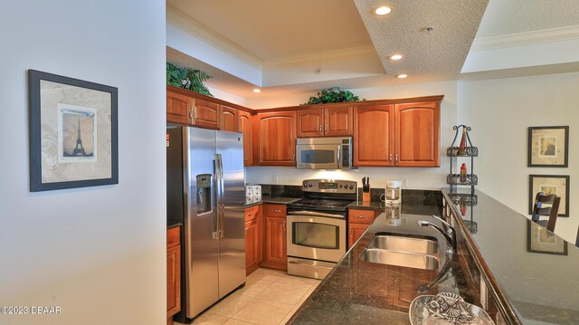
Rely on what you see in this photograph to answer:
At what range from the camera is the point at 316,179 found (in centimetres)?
440

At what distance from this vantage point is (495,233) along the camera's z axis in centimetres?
144

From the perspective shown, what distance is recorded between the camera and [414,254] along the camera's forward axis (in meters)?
1.97

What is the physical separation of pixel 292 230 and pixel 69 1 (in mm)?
3113

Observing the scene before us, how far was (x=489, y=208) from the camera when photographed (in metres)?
2.20

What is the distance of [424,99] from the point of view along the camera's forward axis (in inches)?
142

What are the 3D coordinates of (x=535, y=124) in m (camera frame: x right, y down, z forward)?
(2.76, -0.43, 3.43)

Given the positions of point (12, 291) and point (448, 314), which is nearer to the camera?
point (448, 314)

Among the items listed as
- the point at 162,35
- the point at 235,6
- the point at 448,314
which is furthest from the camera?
the point at 235,6

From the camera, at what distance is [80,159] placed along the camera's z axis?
1.59 m

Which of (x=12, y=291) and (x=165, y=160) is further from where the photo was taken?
(x=165, y=160)

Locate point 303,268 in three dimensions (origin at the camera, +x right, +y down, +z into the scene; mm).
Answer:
(175, 1323, 3820)

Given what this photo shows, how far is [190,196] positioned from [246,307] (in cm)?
127

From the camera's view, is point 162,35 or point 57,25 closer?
point 57,25

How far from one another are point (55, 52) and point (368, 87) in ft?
11.2

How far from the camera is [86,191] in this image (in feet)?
5.41

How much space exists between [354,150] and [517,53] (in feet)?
6.38

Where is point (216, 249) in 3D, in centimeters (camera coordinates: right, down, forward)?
(-73, 87, 305)

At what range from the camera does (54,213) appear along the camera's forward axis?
1.51m

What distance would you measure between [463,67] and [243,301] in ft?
11.2

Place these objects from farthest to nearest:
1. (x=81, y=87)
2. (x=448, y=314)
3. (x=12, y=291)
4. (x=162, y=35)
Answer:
(x=162, y=35) > (x=81, y=87) > (x=12, y=291) > (x=448, y=314)

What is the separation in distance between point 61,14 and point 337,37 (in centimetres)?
241

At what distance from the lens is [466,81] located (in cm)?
369
